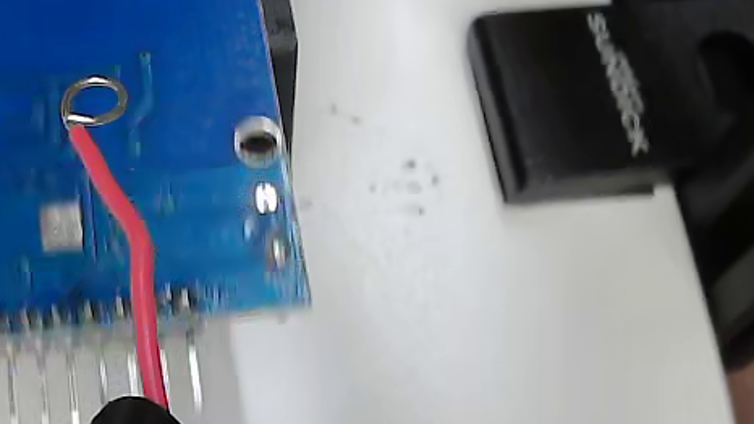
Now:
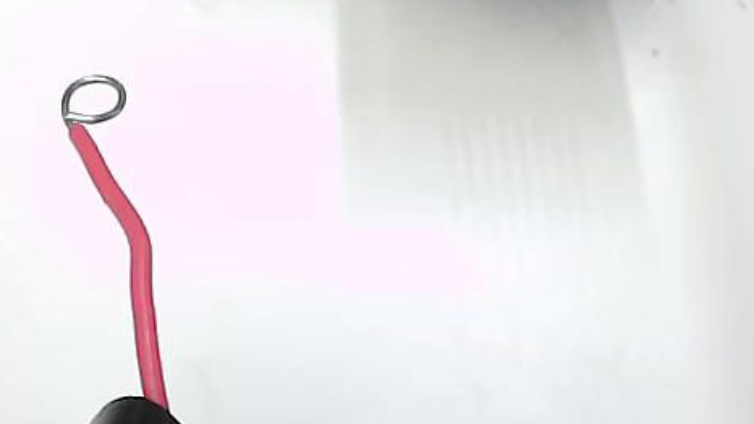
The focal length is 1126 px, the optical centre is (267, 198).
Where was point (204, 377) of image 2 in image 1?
out of view
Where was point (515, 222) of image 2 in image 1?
out of view
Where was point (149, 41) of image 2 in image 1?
out of view
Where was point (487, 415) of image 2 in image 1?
out of view
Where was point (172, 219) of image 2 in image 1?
out of view
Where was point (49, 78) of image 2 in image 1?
out of view
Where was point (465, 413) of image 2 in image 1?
out of view
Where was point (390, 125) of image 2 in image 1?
out of view
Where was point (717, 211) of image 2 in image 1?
out of view
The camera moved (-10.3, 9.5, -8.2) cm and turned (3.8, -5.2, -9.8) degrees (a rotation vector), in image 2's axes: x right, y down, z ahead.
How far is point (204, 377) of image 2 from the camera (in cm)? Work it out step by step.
Match in image 1: out of view, so can't triangulate
Estimated depth: about 29.1 cm
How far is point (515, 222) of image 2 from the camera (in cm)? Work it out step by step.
Match in image 1: out of view, so can't triangulate
Estimated depth: about 30.8 cm
